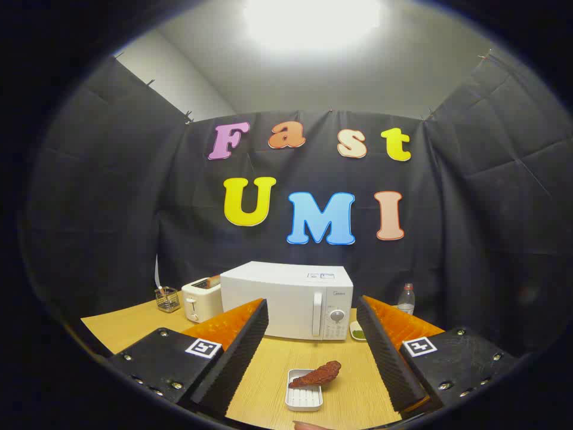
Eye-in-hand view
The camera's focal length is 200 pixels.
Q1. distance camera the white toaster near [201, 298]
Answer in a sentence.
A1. I'd say 52.9 centimetres.

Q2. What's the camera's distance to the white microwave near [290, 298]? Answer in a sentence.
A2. The depth is 48.3 centimetres.

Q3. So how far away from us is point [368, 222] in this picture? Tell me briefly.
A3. Looks like 89.2 centimetres.

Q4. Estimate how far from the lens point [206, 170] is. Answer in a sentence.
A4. Point [206, 170] sits about 111.6 centimetres away.

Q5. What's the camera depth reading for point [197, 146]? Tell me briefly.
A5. Somewhere near 116.4 centimetres.

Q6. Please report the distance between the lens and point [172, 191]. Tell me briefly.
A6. Roughly 107.2 centimetres from the viewpoint.

